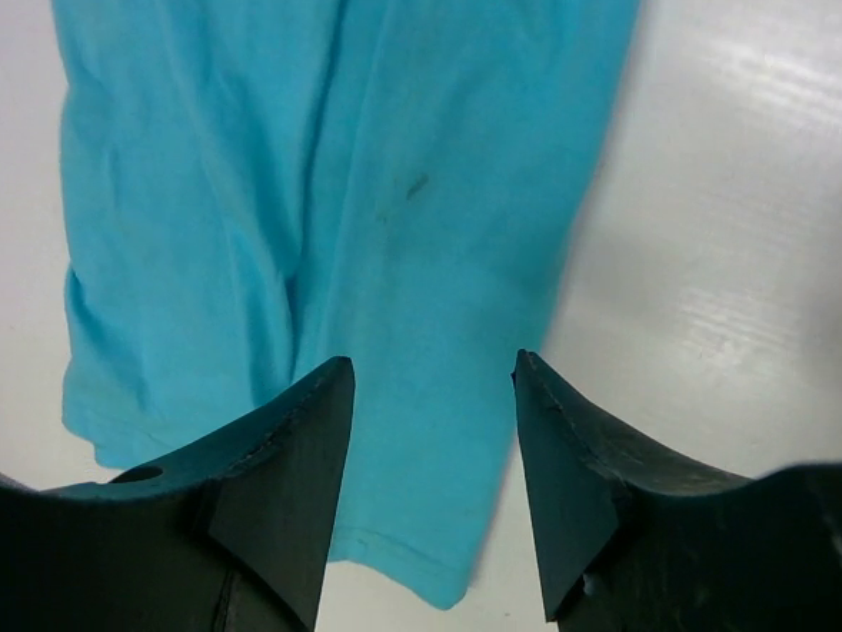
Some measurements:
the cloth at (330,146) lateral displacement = Left 4 cm.
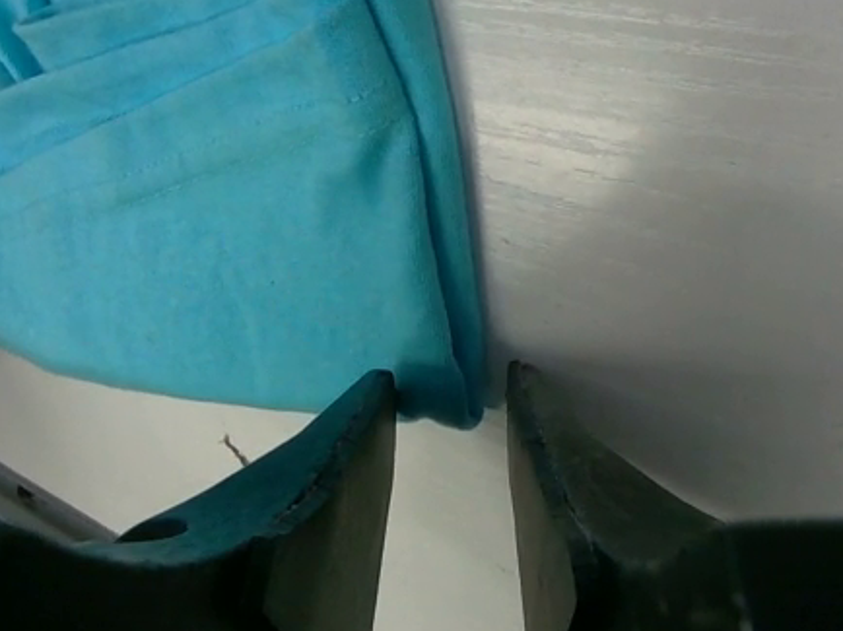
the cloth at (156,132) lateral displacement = Left 6 cm.
